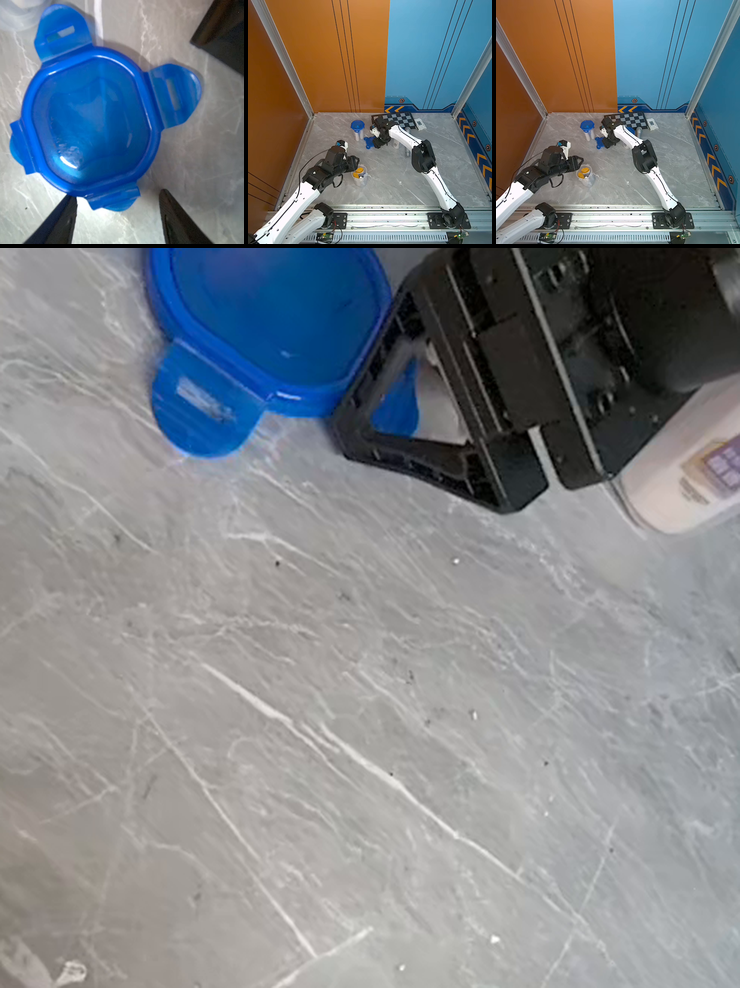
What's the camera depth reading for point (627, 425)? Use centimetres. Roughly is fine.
28 centimeters
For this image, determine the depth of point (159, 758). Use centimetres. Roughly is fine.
28 centimeters
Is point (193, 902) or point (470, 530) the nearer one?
Point (193, 902)
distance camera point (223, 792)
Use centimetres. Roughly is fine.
29 centimeters
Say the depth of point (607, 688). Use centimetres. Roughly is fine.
37 centimeters
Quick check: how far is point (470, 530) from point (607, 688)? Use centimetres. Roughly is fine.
8 centimeters
